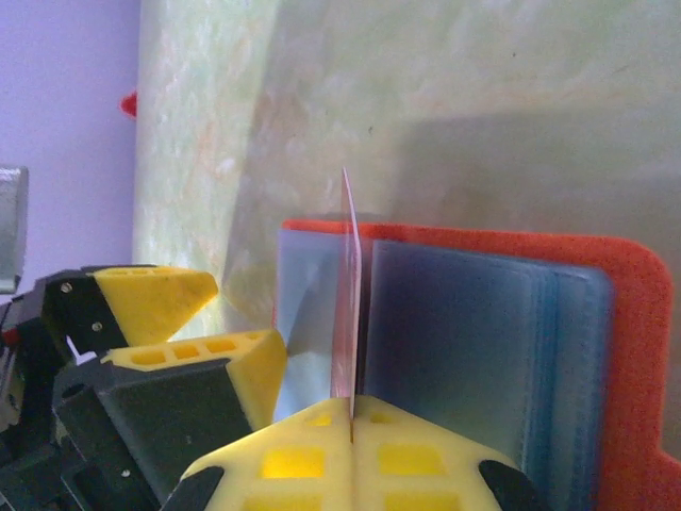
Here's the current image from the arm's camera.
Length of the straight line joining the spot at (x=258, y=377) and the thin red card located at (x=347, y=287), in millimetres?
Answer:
The distance is about 44 millimetres.
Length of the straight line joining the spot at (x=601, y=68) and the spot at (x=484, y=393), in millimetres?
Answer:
The distance is about 71 millimetres.
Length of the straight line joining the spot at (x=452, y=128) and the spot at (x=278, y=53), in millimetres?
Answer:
The distance is about 113 millimetres.
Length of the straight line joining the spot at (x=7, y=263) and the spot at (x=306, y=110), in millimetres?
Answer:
The distance is about 119 millimetres.
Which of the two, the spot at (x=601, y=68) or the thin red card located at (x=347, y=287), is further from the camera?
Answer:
Probably the thin red card located at (x=347, y=287).
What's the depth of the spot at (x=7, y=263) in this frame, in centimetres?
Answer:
The depth is 13.8 centimetres.
